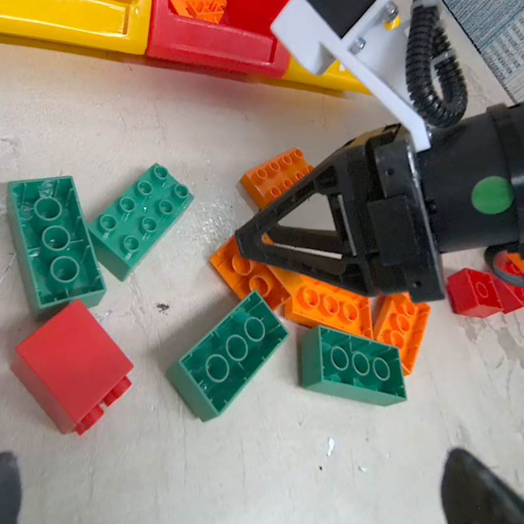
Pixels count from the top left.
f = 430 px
Question: Working right-to-left across the frame, which of the green brick at (222,362) and the green lego at (350,368) gets handled last, the green lego at (350,368) or the green brick at (222,362)?
Answer: The green brick.

Question: From the camera's view, which side of the green lego at (350,368) should I push, left or right, to slide it toward the green brick at (222,362)?
Answer: Right.

